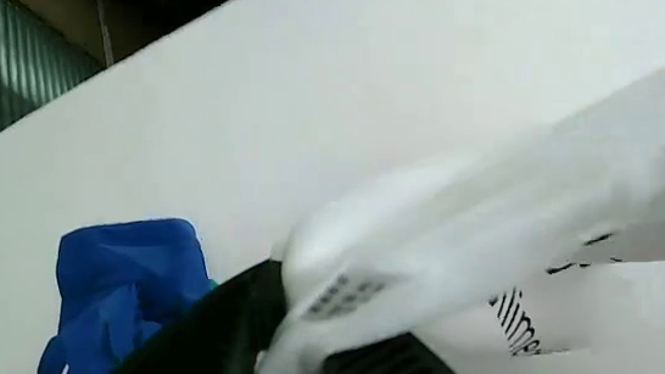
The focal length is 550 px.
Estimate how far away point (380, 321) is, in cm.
11.3
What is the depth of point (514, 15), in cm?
40.5
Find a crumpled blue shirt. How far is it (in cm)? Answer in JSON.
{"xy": [112, 299], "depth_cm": 37.6}
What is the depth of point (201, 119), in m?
0.471
